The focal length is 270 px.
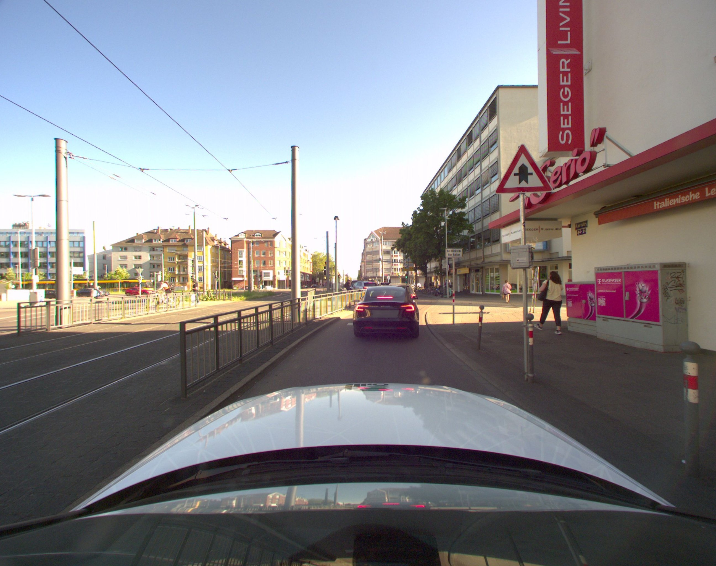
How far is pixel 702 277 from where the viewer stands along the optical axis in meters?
4.94

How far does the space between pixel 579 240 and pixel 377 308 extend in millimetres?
6137

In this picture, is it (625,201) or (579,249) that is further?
(579,249)

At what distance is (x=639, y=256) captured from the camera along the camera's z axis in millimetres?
6052

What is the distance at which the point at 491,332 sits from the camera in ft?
25.7

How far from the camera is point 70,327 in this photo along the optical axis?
30.5 ft

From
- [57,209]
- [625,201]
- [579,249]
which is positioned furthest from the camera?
[57,209]

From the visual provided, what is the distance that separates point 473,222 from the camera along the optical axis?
31.8 metres

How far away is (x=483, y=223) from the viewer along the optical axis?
29060 millimetres

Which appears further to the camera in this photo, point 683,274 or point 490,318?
point 490,318

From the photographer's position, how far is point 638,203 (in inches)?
223

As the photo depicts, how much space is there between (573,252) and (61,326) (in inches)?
637

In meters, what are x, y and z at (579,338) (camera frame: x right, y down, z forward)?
(5.30, 1.39, 6.56)

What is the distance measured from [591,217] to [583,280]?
5.56ft

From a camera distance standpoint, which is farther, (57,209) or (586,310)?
(57,209)

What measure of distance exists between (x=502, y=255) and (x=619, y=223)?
20272 mm

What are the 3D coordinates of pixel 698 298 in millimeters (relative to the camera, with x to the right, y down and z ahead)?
(6287, 312, 5022)

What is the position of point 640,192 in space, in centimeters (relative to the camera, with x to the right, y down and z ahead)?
(602, -190, 581)

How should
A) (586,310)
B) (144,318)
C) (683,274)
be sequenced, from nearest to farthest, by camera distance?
(683,274), (586,310), (144,318)

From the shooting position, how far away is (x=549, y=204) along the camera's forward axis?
6769 millimetres

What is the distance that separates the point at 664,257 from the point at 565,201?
7.14 feet

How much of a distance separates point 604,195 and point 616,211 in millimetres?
486

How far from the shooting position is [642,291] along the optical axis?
551 centimetres
